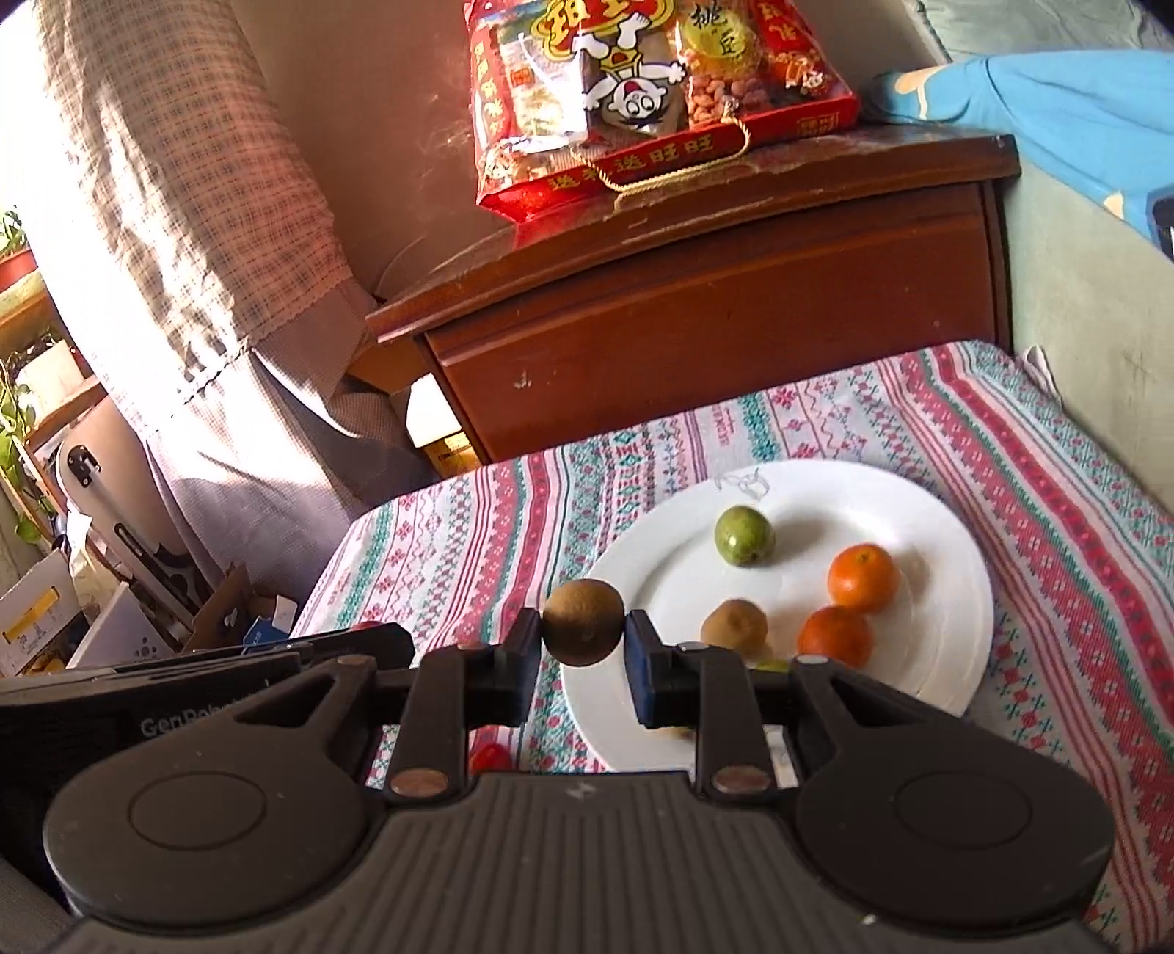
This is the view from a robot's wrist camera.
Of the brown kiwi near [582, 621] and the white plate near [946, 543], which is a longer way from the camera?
white plate
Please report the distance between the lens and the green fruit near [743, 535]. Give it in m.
0.255
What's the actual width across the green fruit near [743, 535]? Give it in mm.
31
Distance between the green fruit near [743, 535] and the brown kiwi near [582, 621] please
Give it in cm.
14.2
